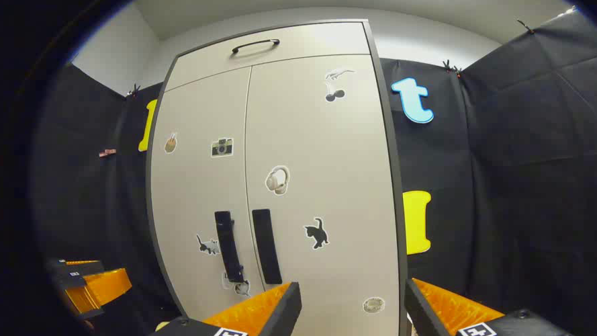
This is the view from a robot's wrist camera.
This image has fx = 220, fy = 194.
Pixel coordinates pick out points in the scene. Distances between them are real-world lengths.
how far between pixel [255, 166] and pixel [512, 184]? 97.9 centimetres
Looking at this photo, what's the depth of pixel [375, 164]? 34.2 centimetres
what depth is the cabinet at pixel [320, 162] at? 36.0 centimetres
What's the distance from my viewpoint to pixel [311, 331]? 31.3 centimetres
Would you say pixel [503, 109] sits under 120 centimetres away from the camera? Yep
